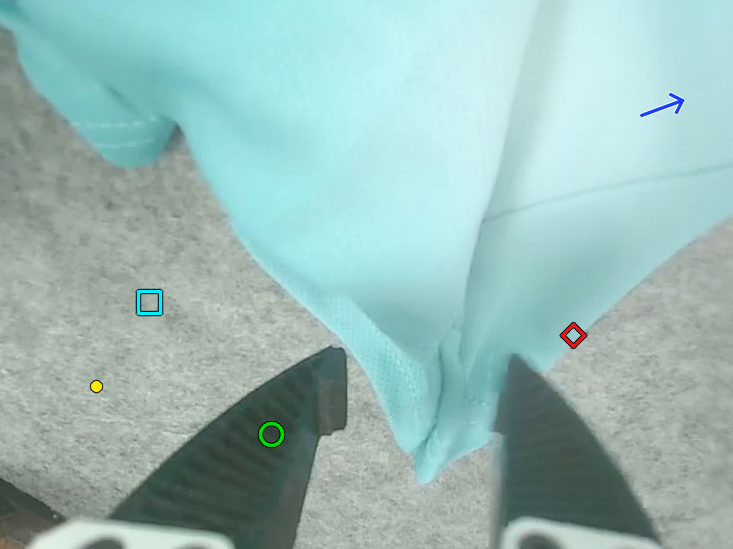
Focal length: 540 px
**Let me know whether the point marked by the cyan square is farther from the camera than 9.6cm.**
yes

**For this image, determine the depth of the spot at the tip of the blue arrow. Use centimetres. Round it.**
10cm

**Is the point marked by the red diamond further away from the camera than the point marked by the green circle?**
yes

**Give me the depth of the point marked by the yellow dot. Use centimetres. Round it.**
17cm

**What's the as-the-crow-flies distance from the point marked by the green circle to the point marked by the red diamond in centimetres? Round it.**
7cm

